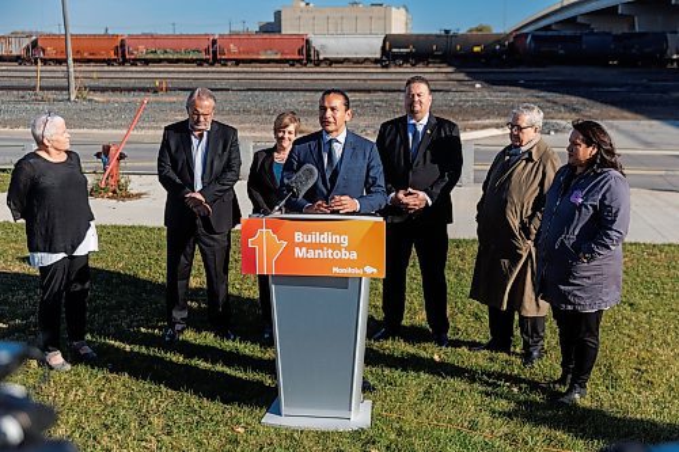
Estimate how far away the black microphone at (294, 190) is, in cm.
448.4
